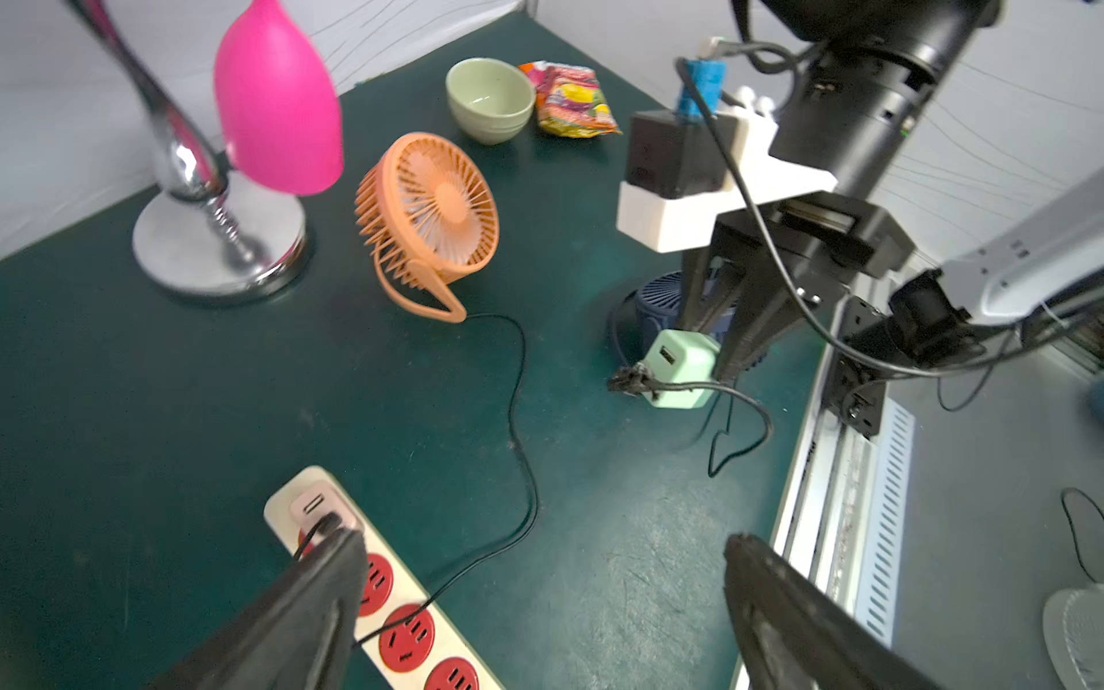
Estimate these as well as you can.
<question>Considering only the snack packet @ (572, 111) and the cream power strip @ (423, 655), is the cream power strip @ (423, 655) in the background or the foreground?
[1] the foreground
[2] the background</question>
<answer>1</answer>
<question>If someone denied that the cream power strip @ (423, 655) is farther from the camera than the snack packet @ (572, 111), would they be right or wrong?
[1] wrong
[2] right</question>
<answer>2</answer>
